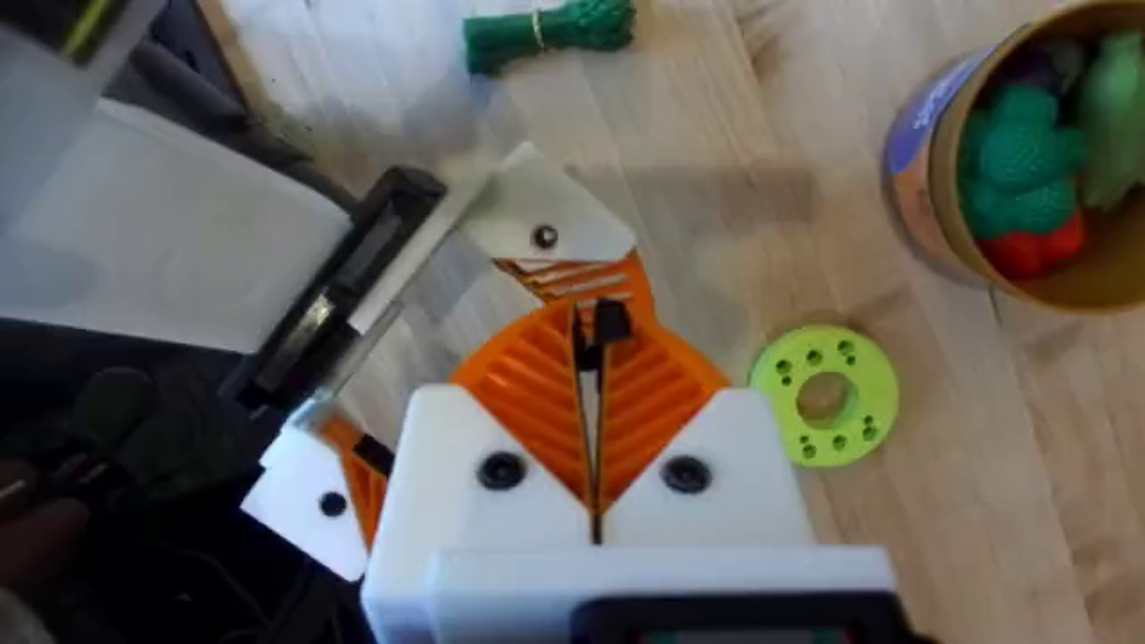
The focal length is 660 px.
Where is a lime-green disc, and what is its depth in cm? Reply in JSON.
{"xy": [816, 349], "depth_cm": 39.7}
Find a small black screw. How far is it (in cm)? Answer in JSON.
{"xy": [503, 466], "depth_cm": 12.2}
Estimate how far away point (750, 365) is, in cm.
42.0
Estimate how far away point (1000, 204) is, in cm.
31.8
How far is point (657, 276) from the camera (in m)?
0.41
